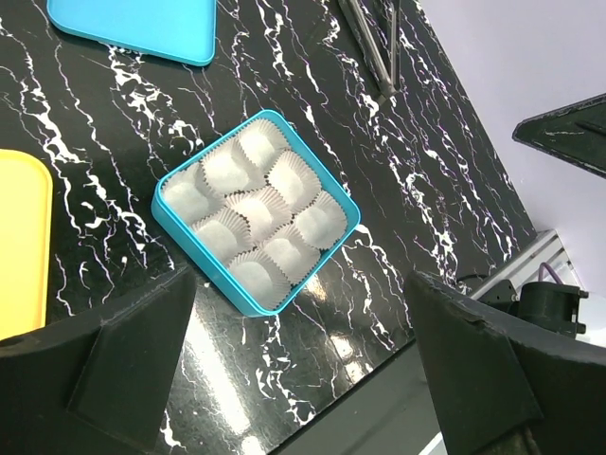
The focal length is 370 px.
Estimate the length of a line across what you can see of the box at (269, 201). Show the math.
True size ≈ 19.3 cm
Endpoints: (198, 265), (317, 159)
Size in pixels = √((317 − 198)² + (265 − 159)²) = 159 px
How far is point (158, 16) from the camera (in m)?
0.468
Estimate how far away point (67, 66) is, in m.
0.407
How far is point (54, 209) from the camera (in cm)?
36.8
